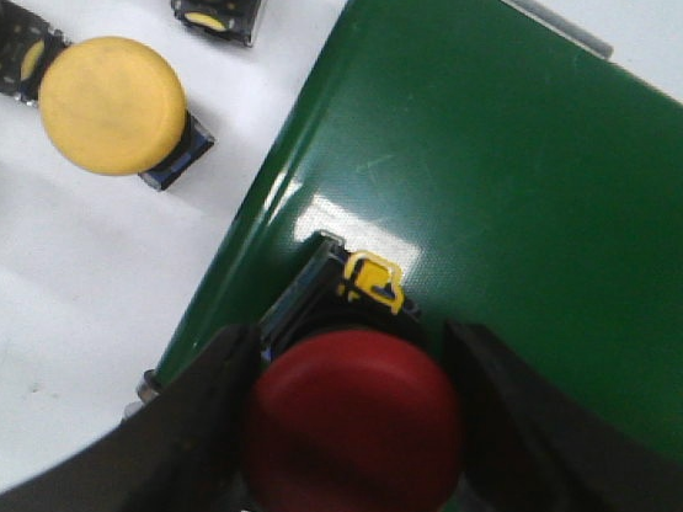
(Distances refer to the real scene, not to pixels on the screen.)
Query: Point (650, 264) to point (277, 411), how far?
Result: 14.4 centimeters.
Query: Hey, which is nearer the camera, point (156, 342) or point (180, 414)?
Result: Point (180, 414).
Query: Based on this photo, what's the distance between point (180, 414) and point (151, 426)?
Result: 0.5 centimeters.
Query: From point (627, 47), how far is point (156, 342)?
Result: 23.2 centimeters.
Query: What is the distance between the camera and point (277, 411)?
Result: 9.9 centimeters.
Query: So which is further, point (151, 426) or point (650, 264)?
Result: Point (650, 264).
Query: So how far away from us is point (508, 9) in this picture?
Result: 17.8 centimeters.
